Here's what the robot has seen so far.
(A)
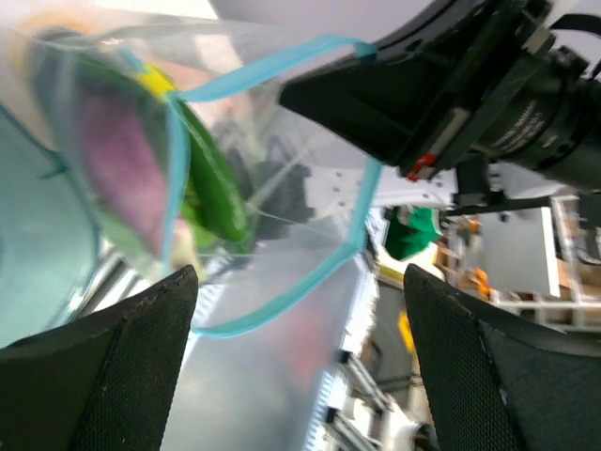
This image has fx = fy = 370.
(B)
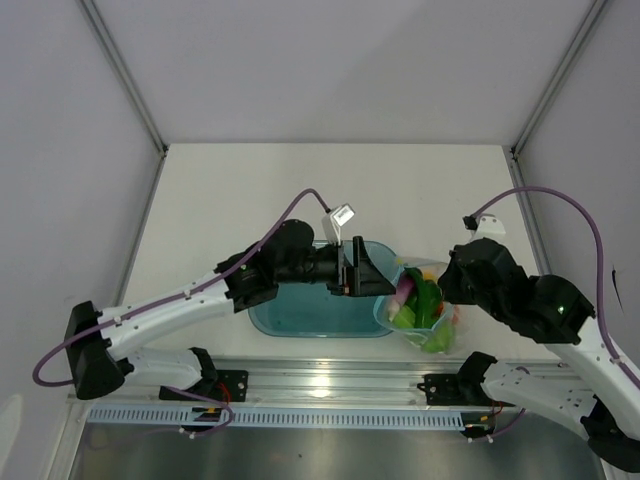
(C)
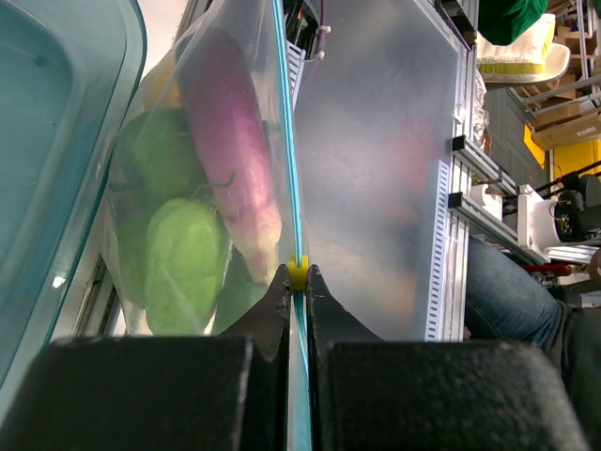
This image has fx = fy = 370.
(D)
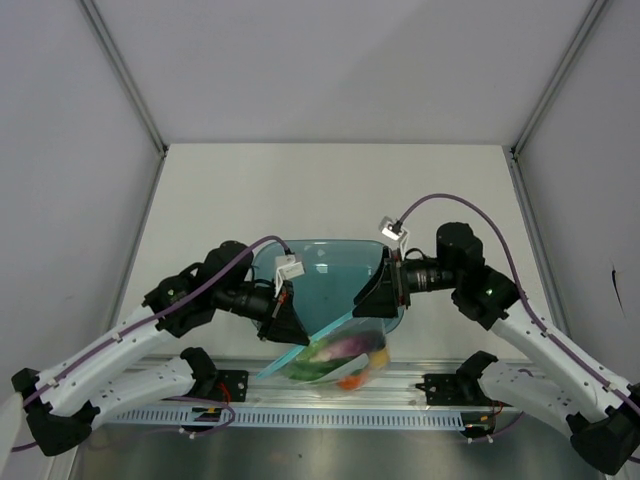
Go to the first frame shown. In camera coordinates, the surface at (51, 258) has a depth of thirty-two centimetres.
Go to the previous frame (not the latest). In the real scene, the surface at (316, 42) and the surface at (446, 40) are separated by forty-one centimetres, point to point.
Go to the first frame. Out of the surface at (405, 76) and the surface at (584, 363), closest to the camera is the surface at (584, 363).
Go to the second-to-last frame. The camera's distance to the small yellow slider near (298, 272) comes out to thirteen centimetres.
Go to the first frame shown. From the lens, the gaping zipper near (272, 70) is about nineteen centimetres away.
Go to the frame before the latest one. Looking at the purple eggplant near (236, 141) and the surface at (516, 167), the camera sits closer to the purple eggplant near (236, 141).
